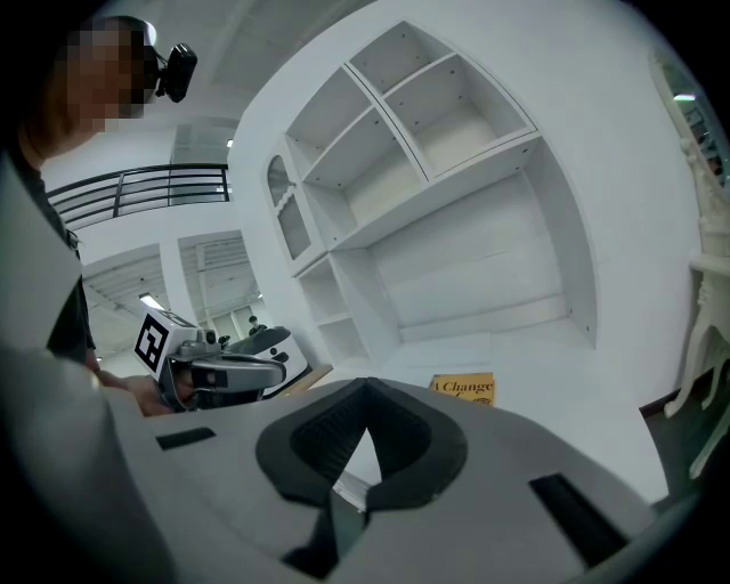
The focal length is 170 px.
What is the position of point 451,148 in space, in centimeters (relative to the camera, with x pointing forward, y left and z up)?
(48.1, -30.2, 51.7)

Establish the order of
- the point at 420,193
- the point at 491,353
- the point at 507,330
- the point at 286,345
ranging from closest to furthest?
the point at 420,193 → the point at 491,353 → the point at 507,330 → the point at 286,345

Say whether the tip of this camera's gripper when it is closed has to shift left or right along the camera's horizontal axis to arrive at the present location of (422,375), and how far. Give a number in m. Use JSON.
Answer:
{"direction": "right", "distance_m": 0.183}

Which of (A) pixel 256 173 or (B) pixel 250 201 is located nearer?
(A) pixel 256 173

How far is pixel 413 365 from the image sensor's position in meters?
0.58

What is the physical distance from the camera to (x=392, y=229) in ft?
2.19

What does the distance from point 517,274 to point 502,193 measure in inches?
10.94

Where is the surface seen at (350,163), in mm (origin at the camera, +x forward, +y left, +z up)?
(612, 68, 528)

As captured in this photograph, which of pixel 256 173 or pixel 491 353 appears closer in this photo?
pixel 491 353

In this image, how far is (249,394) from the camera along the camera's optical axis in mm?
163

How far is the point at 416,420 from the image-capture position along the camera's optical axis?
0.199 feet

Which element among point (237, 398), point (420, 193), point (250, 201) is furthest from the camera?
point (250, 201)

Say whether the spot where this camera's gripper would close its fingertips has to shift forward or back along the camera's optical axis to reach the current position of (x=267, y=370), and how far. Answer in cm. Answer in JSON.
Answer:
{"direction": "forward", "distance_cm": 5.7}

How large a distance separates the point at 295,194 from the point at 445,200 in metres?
0.57

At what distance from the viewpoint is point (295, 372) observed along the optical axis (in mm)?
1199

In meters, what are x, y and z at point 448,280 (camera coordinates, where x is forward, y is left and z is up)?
(0.634, -0.316, 0.047)

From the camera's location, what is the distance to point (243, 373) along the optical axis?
0.15 meters

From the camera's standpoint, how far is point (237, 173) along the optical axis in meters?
1.58

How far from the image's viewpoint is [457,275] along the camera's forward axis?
609mm

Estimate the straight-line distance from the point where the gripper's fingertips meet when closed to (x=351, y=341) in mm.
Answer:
852

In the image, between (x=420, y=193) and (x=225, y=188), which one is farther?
(x=225, y=188)

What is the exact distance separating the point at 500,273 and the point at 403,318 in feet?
1.49

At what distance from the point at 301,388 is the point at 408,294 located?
0.83 metres

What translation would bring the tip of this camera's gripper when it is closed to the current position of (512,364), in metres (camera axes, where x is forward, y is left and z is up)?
(0.258, -0.399, -0.142)

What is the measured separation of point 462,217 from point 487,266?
196 mm

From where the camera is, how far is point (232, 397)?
0.15 metres

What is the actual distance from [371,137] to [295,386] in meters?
1.34
